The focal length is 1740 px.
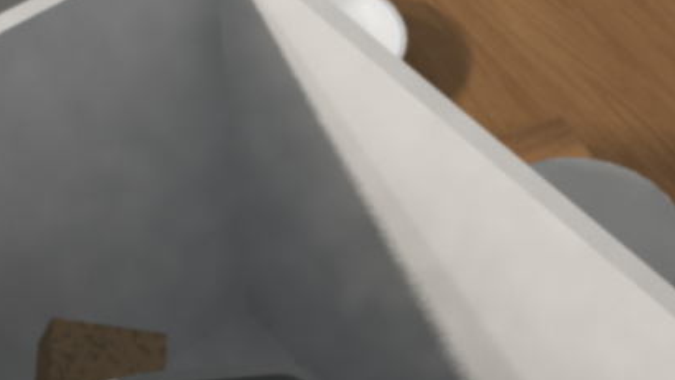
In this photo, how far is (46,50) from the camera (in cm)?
58.6

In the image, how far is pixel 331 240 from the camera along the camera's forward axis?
2.135 feet

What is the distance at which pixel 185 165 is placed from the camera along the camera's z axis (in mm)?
672

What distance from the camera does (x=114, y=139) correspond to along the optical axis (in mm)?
636

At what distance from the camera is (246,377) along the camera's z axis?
0.521 metres

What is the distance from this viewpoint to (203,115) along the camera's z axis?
66.1cm

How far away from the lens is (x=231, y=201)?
2.317 feet

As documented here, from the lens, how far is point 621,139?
833 mm
